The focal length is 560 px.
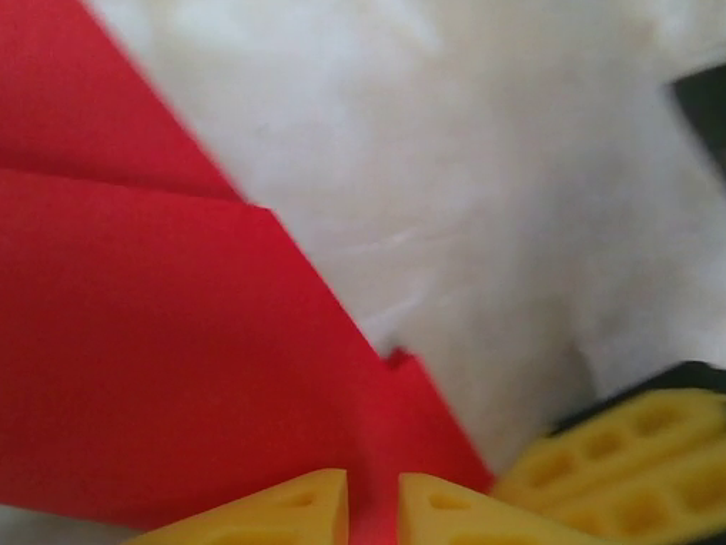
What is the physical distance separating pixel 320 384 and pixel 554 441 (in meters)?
0.053

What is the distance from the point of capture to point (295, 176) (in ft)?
0.320

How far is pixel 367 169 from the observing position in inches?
4.16

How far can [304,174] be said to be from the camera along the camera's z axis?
9.8 cm

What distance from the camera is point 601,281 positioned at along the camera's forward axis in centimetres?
14.6

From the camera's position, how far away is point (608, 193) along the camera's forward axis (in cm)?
14.8

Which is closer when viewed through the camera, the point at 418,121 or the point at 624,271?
the point at 418,121

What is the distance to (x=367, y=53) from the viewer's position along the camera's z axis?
0.347 ft

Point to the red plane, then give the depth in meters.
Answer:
(109, 333), 0.076 meters

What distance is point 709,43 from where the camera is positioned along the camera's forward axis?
179 millimetres

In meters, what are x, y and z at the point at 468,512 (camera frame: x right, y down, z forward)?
(0.014, 0.032, 0.073)

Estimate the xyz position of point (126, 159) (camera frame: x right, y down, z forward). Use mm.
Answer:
(-34, -16, 82)

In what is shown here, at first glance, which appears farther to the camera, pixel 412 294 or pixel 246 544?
pixel 412 294

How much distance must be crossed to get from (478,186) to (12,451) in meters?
0.096

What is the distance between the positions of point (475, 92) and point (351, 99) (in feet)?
0.106

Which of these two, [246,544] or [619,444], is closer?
[246,544]

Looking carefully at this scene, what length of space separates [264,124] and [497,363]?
7.1 centimetres

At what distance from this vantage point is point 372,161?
0.106 meters
